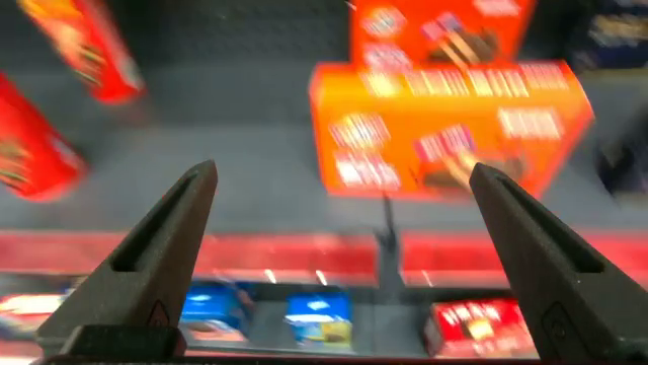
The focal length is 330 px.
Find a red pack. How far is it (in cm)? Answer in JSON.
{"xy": [75, 20], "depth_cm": 37.5}
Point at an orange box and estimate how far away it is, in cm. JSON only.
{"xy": [410, 33], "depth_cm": 39.2}
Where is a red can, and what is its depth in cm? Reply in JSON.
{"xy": [42, 165], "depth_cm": 31.5}
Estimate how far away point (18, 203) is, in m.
0.33
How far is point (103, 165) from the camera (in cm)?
35.7
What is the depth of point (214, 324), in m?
0.53
